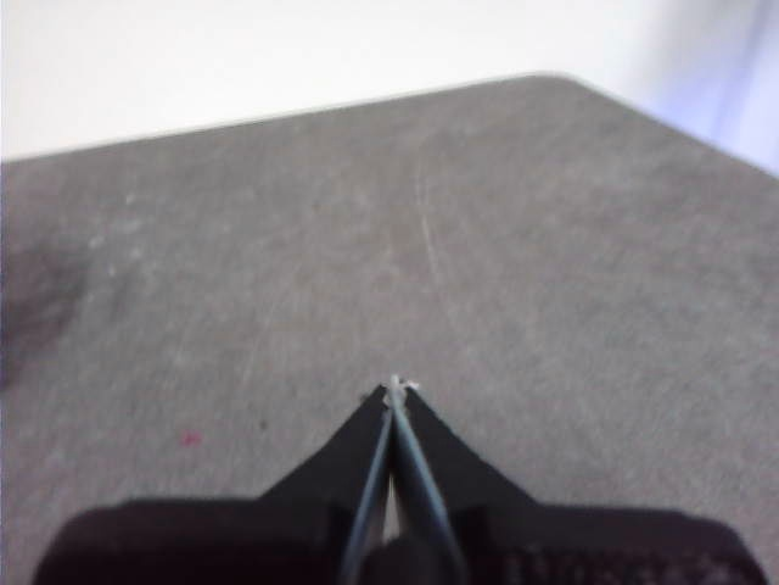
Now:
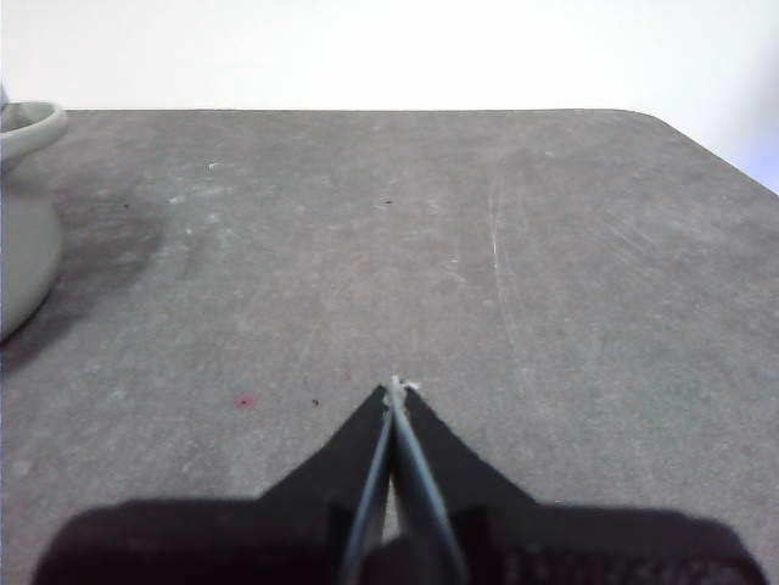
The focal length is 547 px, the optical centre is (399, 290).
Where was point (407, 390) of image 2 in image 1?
on the gripper
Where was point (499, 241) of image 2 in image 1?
[430, 226]
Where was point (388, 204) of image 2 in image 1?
[316, 207]
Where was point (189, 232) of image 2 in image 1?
[112, 272]
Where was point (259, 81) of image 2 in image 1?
[166, 104]
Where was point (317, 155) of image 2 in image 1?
[237, 170]
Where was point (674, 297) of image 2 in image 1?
[603, 251]
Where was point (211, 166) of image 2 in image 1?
[128, 200]
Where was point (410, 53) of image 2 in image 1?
[315, 51]
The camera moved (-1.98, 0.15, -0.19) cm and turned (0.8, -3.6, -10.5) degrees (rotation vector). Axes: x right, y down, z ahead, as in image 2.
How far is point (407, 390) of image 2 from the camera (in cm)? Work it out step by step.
Same point in image 1: it moves with the camera, so can't triangulate
Depth ≈ 12.7 cm
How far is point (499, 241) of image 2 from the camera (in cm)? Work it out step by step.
Same point in image 1: (430, 226)
Lens distortion: small
Without the rotation = (430, 226) rotated by (-0.8, 3.6, 10.5) degrees = (475, 243)
Disparity in x = 475 - 499 = -24 px
Pixels from centre = 475 - 399 = 76 px
Depth = (focal length * move right - pixels from centre * move ahead) / disparity = (547 * (-1.98) - 76 * (-0.19)) / (-24) = (-1083.06 - (-14.44)) / (-24) = -1068.62 / (-24) = 44.5 cm
